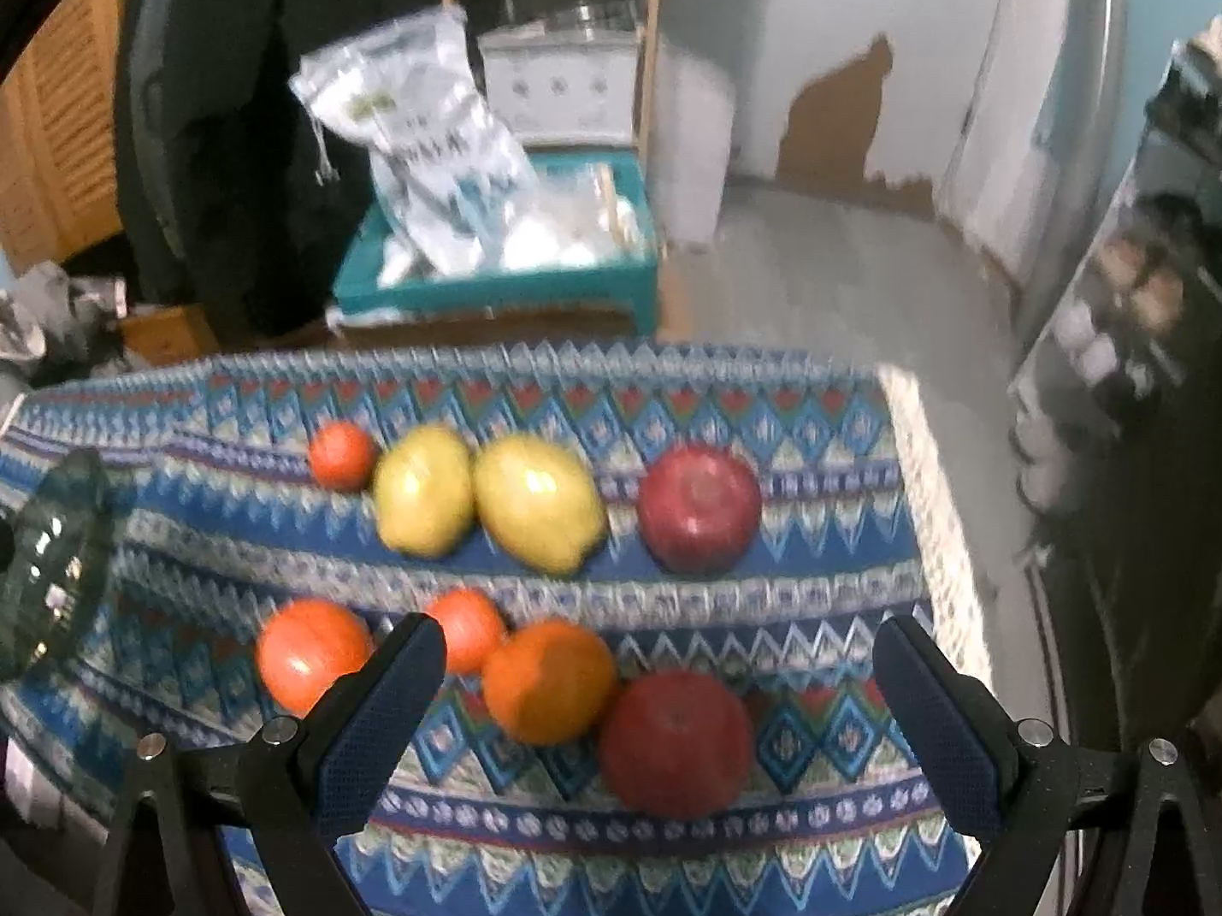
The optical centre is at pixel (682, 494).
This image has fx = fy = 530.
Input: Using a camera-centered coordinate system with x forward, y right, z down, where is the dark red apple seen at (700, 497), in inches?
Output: (10.5, 0.8, 0.5)
